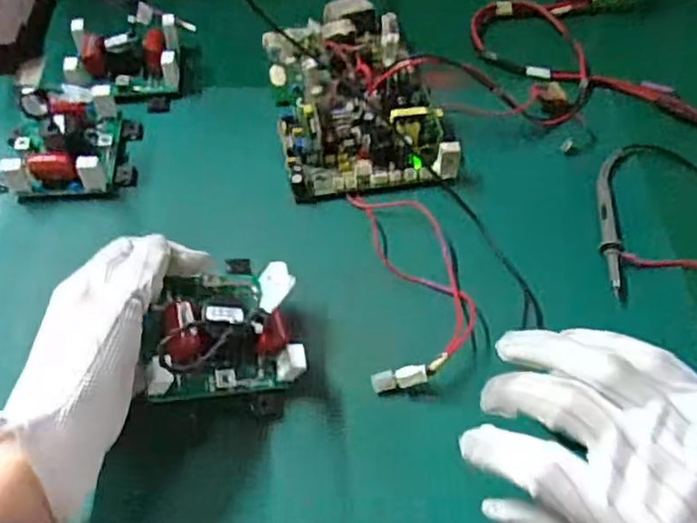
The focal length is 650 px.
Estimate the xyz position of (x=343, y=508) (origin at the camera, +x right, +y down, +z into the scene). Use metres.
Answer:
(-0.003, 0.134, 0.350)

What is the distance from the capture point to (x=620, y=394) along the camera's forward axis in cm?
27.6

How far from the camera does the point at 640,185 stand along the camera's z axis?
1.629 ft

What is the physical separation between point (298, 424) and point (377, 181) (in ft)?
0.626

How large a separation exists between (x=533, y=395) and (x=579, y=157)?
281 mm

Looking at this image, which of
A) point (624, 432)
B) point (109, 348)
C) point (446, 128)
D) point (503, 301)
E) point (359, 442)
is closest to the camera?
point (624, 432)

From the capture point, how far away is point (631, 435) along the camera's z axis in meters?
0.263

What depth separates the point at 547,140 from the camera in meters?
0.517

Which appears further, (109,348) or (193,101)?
(193,101)

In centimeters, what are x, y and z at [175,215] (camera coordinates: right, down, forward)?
(-12.1, -3.2, 45.1)

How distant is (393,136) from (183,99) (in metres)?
0.181

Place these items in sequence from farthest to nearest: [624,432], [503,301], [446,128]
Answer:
[446,128] > [503,301] > [624,432]

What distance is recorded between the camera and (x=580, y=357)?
29.1 cm

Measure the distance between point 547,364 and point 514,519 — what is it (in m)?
0.071

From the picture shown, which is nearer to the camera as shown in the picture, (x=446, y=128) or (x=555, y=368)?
(x=555, y=368)

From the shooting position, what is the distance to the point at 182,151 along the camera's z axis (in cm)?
49.7

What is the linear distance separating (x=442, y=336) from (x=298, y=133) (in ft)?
0.637

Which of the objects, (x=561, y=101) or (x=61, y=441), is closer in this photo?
(x=61, y=441)

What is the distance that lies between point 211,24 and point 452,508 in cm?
47.3

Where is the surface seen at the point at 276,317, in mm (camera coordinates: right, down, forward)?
(-40, 31, 363)

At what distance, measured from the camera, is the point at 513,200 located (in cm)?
48.7

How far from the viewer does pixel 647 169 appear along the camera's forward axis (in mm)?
502

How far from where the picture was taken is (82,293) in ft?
1.037
